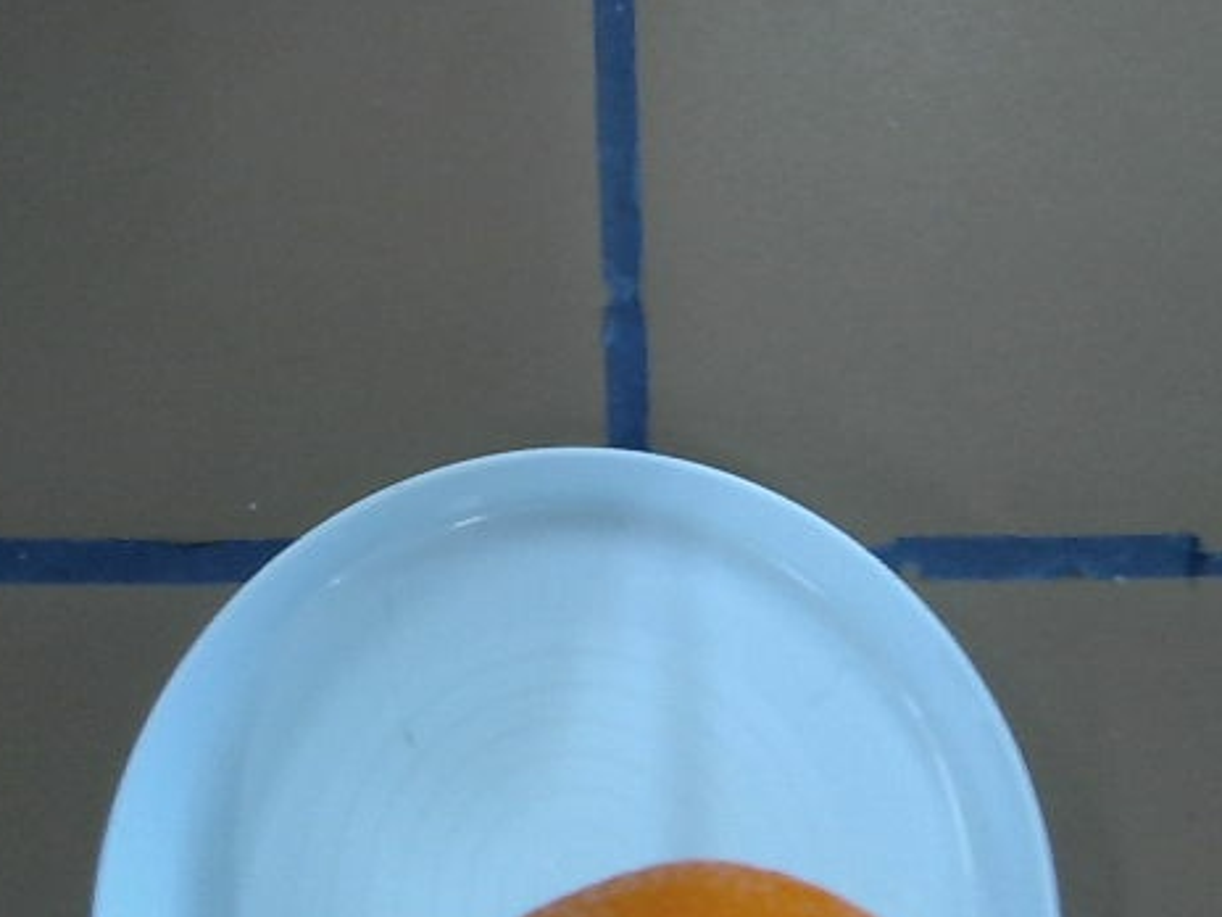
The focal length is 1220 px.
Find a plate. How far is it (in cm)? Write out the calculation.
Position in the image: (535, 673)
Opposite edges: (141, 737), (1007, 730)
Size in pixels = √((1007 − 141)² + (737 − 730)²) = 866 px
Real size ≈ 18.6 cm
Depth = focal length × real size / size in pixels = 1220 × 18.6 / 866 = 26.2 cm
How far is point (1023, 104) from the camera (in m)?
0.30
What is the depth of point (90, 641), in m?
0.28
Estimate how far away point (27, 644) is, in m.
0.28
